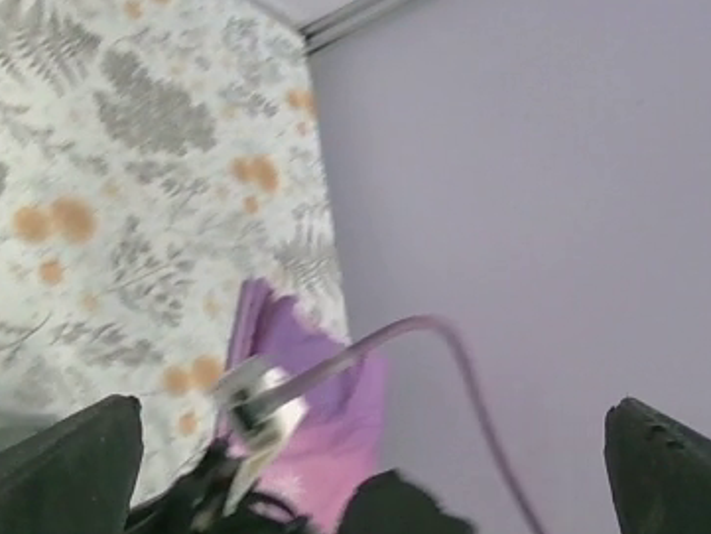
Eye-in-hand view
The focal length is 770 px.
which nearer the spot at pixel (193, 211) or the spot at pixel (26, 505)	the spot at pixel (26, 505)
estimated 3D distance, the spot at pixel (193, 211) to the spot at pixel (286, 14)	0.377 m
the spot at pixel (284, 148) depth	0.921 m
